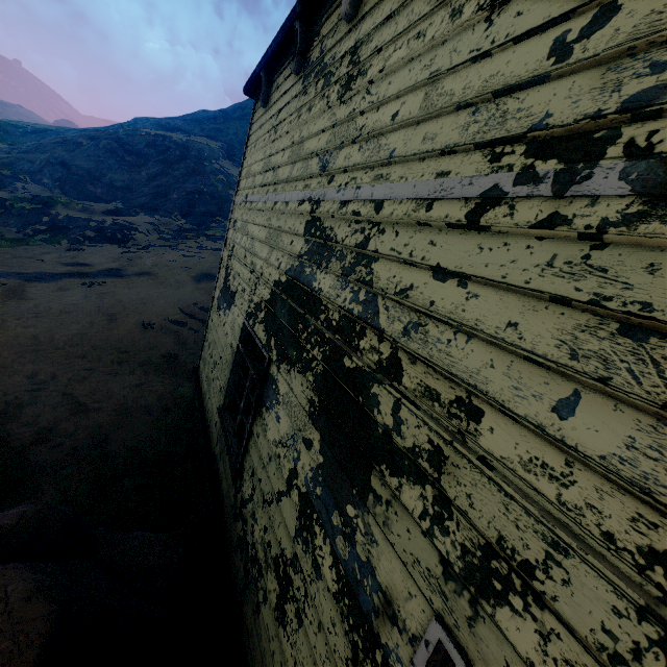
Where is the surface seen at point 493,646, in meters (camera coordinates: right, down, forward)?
(0.54, 1.06, 1.13)

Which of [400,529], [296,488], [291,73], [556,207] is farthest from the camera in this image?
[291,73]

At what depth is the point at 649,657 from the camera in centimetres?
80

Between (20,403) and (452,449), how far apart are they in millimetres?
8616

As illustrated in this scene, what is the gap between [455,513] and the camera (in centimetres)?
133

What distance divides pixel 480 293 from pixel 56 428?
311 inches

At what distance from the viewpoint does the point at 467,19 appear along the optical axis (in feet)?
5.53

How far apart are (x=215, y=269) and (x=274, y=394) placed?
15.1 metres

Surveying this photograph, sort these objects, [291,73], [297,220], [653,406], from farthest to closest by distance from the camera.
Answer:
[291,73] > [297,220] > [653,406]

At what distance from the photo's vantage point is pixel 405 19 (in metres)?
2.21

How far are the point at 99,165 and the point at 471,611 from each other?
37.3 meters

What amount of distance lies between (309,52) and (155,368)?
865 centimetres

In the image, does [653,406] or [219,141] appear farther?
[219,141]

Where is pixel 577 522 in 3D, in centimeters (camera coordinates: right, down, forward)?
(72, 56, 98)

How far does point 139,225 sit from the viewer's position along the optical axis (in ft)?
70.1

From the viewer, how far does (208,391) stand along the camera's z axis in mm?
6301

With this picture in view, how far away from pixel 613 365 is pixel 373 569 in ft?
4.72

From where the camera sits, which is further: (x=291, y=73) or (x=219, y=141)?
(x=219, y=141)

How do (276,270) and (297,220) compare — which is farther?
(276,270)

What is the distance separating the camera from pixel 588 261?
41.5 inches

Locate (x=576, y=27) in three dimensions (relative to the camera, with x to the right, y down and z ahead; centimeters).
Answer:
(88, -110, 120)

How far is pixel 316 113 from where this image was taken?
3439 millimetres

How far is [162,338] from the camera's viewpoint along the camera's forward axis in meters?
11.3
